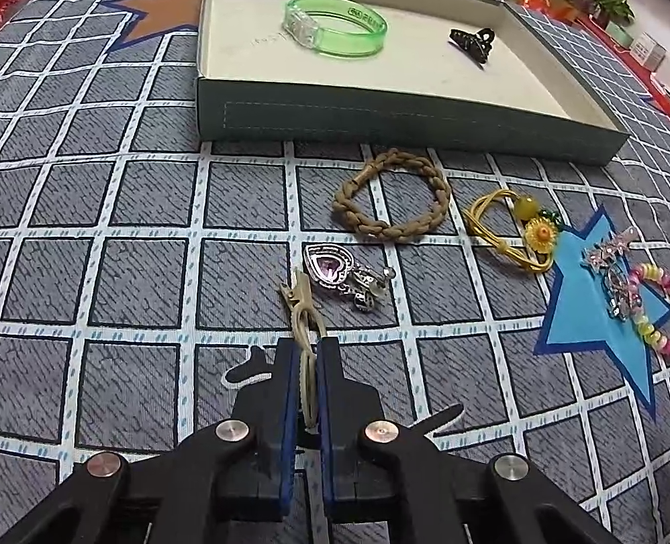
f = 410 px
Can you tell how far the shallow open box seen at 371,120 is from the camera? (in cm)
Roughly 19.0 centimeters.
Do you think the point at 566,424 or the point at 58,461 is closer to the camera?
The point at 58,461.
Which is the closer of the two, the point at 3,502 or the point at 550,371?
The point at 3,502.
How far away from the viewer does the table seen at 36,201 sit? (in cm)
Roughly 14.5 centimeters.
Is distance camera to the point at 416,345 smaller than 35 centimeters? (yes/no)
Yes.
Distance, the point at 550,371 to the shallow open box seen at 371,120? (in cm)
Roughly 14.2 centimeters.
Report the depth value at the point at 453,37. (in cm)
Roughly 29.5 centimeters.
